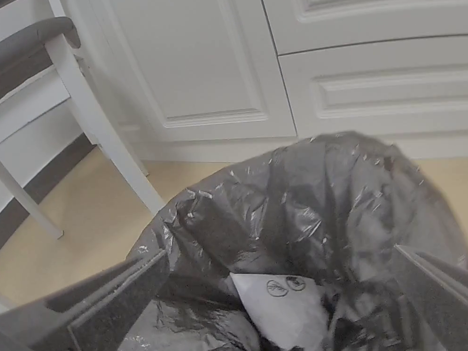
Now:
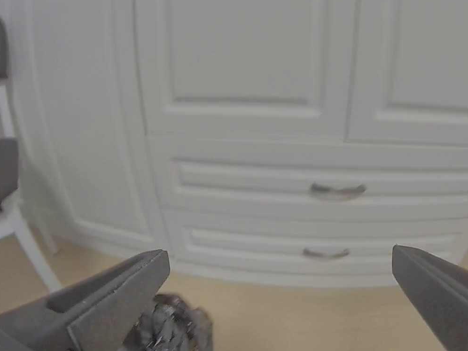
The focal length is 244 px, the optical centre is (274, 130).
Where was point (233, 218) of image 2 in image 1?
[384, 48]
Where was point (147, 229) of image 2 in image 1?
[260, 102]
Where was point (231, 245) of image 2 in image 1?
[380, 97]
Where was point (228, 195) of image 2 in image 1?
[376, 9]
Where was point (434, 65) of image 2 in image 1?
out of view
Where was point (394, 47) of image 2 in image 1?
out of view
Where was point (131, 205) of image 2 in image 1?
[235, 71]
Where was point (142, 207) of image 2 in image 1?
[250, 68]
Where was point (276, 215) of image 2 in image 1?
[443, 32]
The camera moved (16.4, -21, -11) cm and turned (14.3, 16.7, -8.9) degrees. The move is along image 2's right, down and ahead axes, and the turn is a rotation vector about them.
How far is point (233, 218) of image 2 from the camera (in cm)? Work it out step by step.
Match in image 1: (384, 48)
Lens distortion: too large to triangulate
Estimated depth ≈ 52.3 cm
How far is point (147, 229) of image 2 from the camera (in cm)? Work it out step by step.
Match in image 1: (260, 102)
Lens distortion: too large to triangulate
Estimated depth ≈ 56.9 cm
